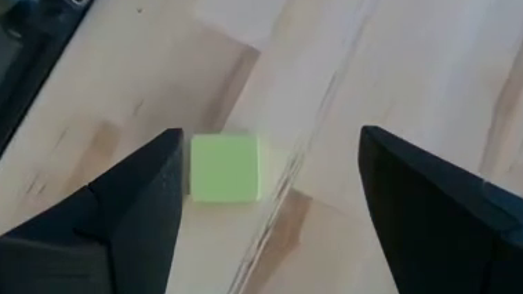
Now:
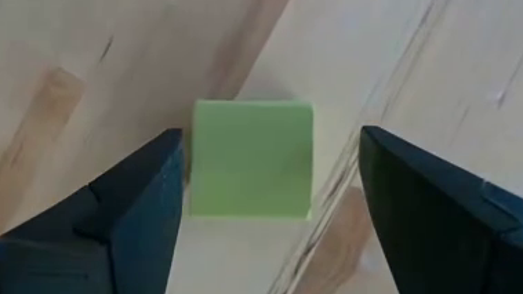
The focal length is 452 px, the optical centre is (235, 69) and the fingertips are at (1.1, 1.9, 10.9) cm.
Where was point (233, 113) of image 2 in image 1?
[216, 140]
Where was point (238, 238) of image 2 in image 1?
[221, 224]
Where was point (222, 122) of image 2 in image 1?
[210, 145]
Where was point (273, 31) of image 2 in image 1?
[240, 95]
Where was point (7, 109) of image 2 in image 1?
[74, 149]
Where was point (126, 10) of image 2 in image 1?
[147, 84]
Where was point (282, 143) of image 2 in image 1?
[243, 155]
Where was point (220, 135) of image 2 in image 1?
[208, 153]
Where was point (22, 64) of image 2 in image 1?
[83, 119]
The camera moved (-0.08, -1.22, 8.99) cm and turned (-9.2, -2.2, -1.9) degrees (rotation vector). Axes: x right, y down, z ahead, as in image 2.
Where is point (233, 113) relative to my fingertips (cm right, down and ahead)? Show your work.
In image 1: (216, 140)
Lens distortion: small
Corrected for the turn = (216, 140) rotated by (9.2, 2.2, 1.9) degrees = (232, 66)
Parallax in y = 66 - 113 = -47 px
Pixels from centre = 66 - 69 = -3 px
Depth = (focal length * move down - pixels from centre * move ahead) / parallax = (452 * (-1.22) - (-3) * 8.99) / (-47) = (-551.44 - (-26.97)) / (-47) = -524.47 / (-47) = 11.2 cm
Right of the camera = (x - centre x) * depth / focal length = (233 - 235) * 11.2 / 452 = 0.0 cm
Down from the camera = (y - centre y) * depth / focal length = (113 - 69) * 11.2 / 452 = 1.1 cm
From the fingertips = (right, down, depth) - fingertips = (0.0, 1.1, 11.2) - (1.1, 1.9, 10.9) = (-1.1, -0.8, 0.3) cm
Between the fingers? yes
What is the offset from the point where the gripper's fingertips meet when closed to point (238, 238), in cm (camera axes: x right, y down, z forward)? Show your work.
In image 1: (221, 224)
Lens distortion: small
Corrected for the turn = (221, 224) rotated by (9.2, 2.2, 1.9) degrees = (235, 146)
Parallax in y = 146 - 238 = -92 px
Pixels from centre = 146 - 69 = 77 px
Depth = (focal length * move down - pixels from centre * move ahead) / parallax = (452 * (-1.22) - 77 * 8.99) / (-92) = (-551.44 - 692.23) / (-92) = -1243.67 / (-92) = 13.5 cm
Right of the camera = (x - centre x) * depth / focal length = (238 - 235) * 13.5 / 452 = 0.1 cm
Down from the camera = (y - centre y) * depth / focal length = (238 - 69) * 13.5 / 452 = 5.0 cm
From the fingertips = (right, down, depth) - fingertips = (0.1, 5.0, 13.5) - (1.1, 1.9, 10.9) = (-1.0, 3.1, 2.6) cm
Between the fingers? no
